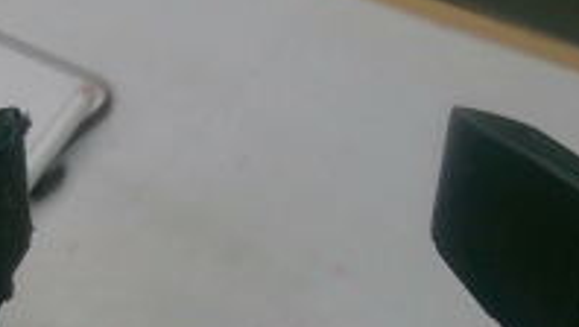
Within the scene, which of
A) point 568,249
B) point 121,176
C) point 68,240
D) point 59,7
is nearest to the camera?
point 568,249

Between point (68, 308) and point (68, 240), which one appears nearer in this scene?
point (68, 308)

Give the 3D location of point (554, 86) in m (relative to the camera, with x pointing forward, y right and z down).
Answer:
(0.422, 0.161, -0.049)

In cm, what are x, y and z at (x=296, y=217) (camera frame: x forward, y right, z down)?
(26.8, 0.2, 2.2)

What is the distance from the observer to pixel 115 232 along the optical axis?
23.5cm

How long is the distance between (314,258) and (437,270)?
0.05 meters

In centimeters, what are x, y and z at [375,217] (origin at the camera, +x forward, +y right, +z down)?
(28.1, 3.5, 2.3)

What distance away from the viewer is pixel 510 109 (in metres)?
0.39

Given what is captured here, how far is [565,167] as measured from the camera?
0.276 feet

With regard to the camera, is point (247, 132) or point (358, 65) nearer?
point (247, 132)

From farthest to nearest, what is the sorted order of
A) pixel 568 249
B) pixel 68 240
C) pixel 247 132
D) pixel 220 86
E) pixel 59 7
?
1. pixel 59 7
2. pixel 220 86
3. pixel 247 132
4. pixel 68 240
5. pixel 568 249

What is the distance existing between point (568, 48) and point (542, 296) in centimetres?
47.9

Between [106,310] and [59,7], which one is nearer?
[106,310]

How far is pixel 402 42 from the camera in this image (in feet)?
1.39

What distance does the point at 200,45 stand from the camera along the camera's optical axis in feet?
1.18

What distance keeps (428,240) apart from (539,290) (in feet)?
0.65

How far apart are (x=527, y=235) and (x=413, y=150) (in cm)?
24.5

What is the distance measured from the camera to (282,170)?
29.1cm

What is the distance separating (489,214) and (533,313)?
1.4 centimetres

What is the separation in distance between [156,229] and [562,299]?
18.1 cm

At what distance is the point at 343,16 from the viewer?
43.4 cm

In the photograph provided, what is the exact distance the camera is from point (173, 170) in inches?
10.67

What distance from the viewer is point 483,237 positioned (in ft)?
0.32
